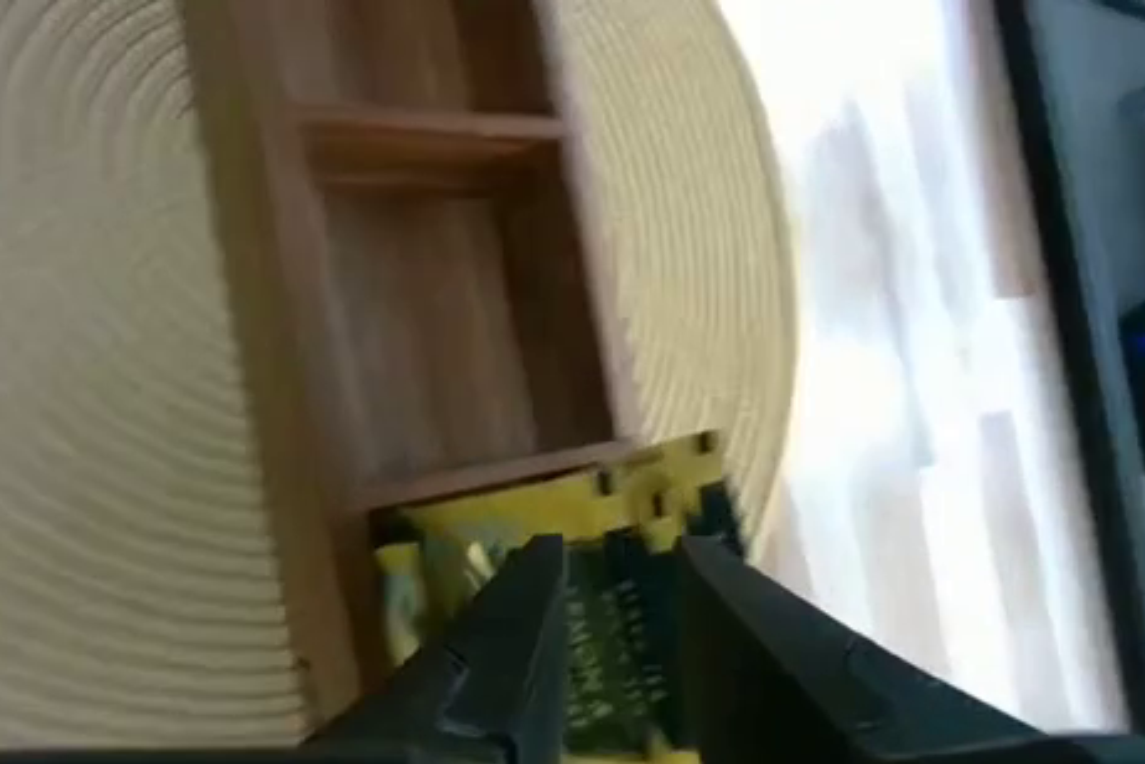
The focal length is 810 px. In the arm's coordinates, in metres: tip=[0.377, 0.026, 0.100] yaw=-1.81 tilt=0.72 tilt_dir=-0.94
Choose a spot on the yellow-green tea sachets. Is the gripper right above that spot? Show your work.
Yellow-green tea sachets: at (601, 576)
Spot straight below the gripper: (385, 582)
Error right in the picture ~ 0.018 m
Error up in the picture ~ 0.001 m
Picture right, in the arm's axes = (cos(yaw), sin(yaw)) = (cos(-1.81), sin(-1.81)) = (-0.237, -0.972)
Picture up, in the arm's axes = (-sin(yaw), cos(yaw)) = (0.972, -0.237)
Move = error right * picture right + error up * picture up = 0.018 * (-0.237, -0.972) + 0.001 * (0.972, -0.237) = (-0.003, -0.018) m
Goal = tip + move = (0.377, 0.026) + (-0.003, -0.018) = (0.374, 0.008) m
Length of the move = sqrt((-0.003)**2 + (-0.018)**2) = 0.018 m
Lined up (within 0.02 m)? 0.018 < 0.02, so yes
